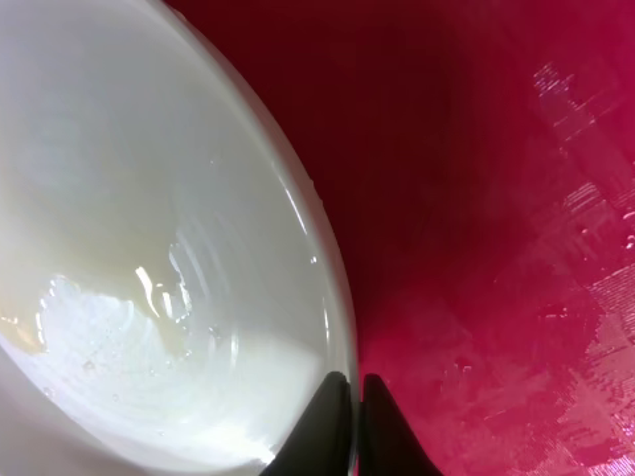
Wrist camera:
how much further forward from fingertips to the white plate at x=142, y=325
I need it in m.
Around 0.038 meters.
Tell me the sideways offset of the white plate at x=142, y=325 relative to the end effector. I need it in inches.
Left: 2.6 inches.
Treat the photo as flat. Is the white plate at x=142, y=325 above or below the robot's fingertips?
Above.
